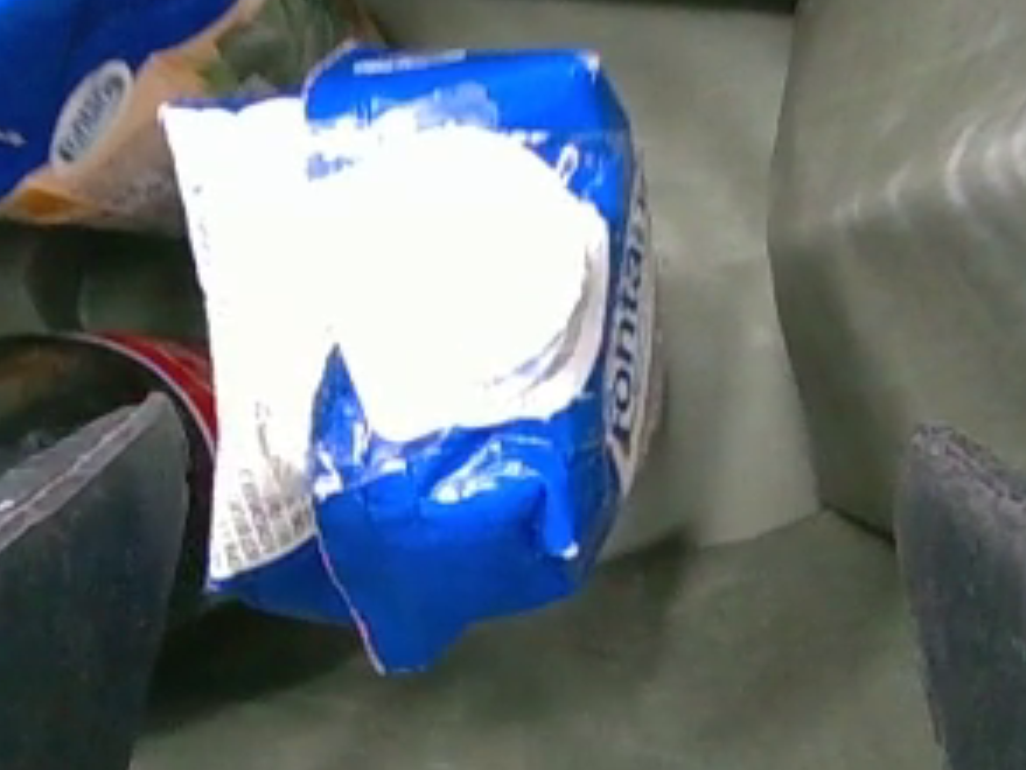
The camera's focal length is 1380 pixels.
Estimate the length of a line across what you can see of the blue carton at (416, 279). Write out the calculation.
Real span ≈ 8.1 cm
Endpoints: (396, 53), (450, 645)
Apparent span = sqrt((450 - 396)^2 + (645 - 53)^2) = 594 px
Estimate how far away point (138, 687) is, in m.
0.136
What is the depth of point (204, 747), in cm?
22.0
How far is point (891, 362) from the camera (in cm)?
25.3
